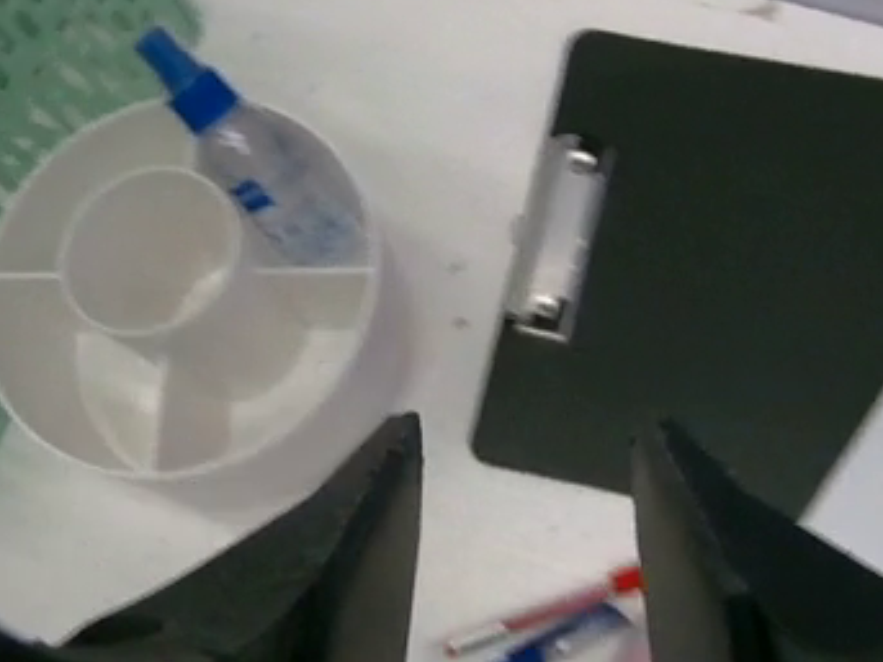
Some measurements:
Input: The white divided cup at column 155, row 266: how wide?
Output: 59 millimeters
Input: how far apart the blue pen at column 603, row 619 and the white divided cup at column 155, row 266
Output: 217 millimeters
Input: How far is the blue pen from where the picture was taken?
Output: 401 millimeters
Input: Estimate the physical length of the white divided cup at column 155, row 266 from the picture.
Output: 90 millimeters
